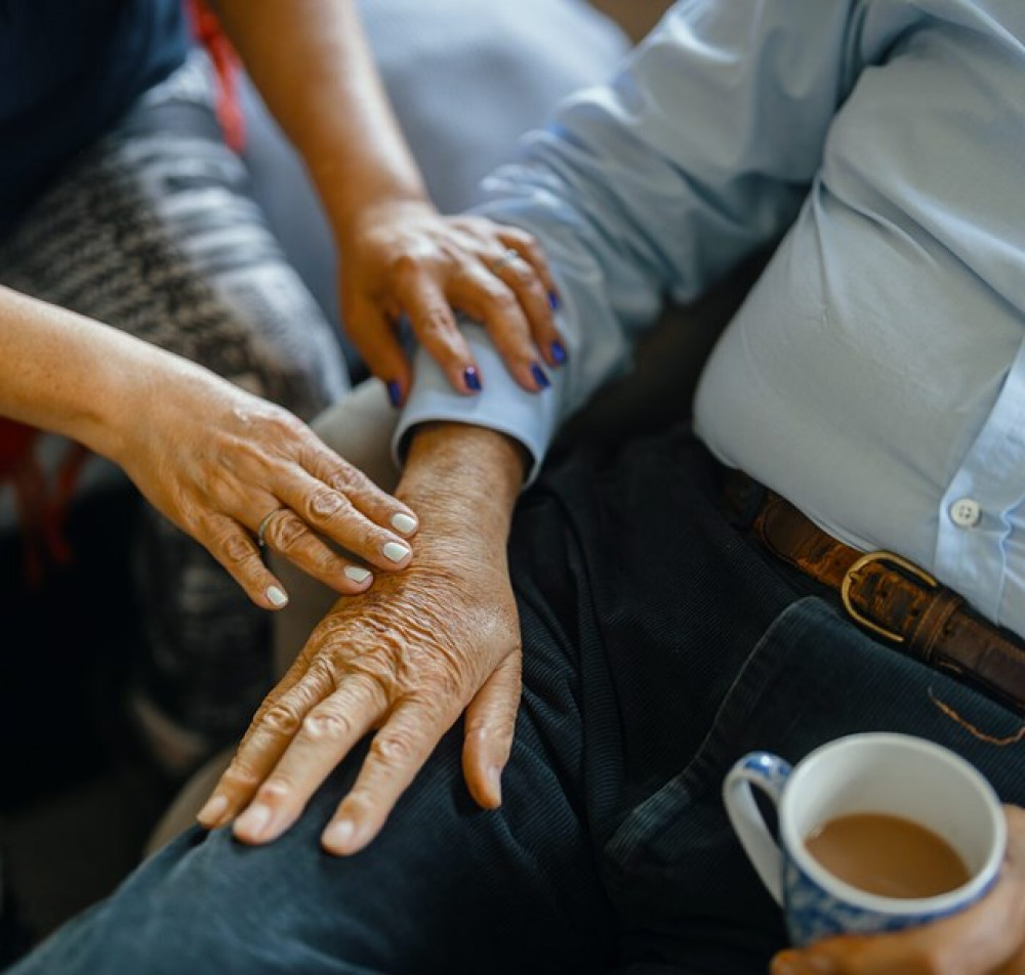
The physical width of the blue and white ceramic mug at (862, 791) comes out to three inches.
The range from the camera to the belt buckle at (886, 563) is thirty-seven inches.
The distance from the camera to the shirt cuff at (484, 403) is forty-one inches.
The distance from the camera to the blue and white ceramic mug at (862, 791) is thirty-one inches.
